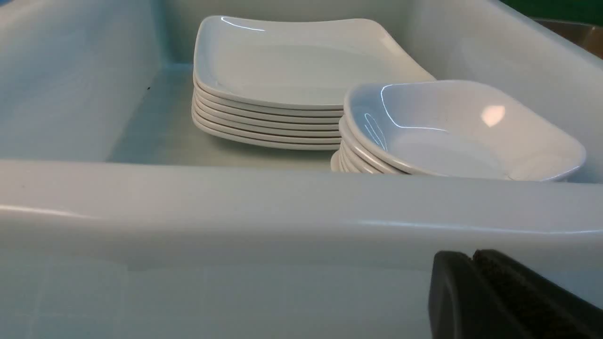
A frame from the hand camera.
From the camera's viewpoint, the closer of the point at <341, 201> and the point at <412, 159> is the point at <341, 201>.
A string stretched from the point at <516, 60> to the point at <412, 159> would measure 0.171 metres.
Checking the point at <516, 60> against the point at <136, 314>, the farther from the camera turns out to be the point at <516, 60>.
